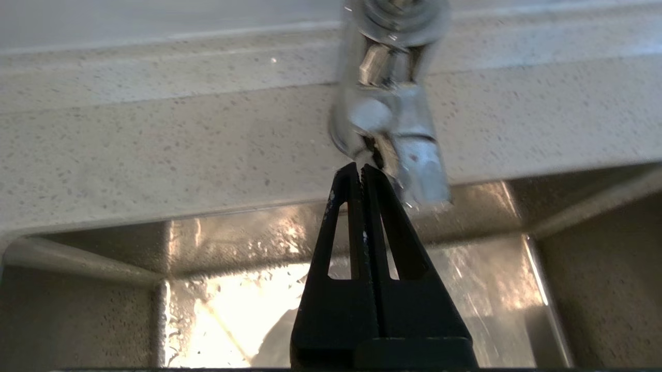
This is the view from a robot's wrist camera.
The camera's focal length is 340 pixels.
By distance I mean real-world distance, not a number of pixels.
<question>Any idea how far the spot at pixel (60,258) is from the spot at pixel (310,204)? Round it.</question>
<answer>The distance is about 20 cm.</answer>
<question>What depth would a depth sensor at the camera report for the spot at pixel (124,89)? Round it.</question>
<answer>25 cm, roughly.</answer>
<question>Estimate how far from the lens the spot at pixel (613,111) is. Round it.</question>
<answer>Close to 27 cm.</answer>
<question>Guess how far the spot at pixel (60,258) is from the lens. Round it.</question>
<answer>It's roughly 25 cm from the lens.</answer>
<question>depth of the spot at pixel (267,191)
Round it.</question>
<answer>24 cm from the camera.</answer>
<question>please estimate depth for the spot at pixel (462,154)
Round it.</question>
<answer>It's 25 cm away.</answer>
